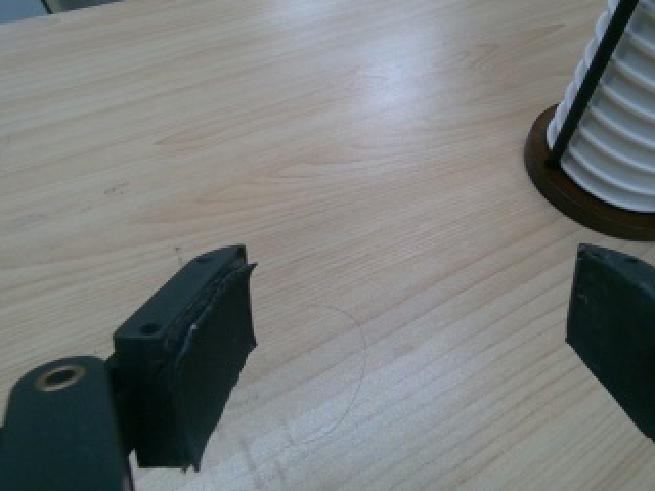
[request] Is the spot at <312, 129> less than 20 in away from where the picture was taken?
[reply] Yep.
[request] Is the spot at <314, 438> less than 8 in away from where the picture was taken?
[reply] Yep.
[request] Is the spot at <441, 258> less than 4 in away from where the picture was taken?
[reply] Nope.
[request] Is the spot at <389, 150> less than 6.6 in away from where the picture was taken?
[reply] Nope.
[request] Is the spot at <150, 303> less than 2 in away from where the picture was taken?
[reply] Nope.
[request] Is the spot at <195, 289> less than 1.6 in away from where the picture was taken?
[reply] Nope.
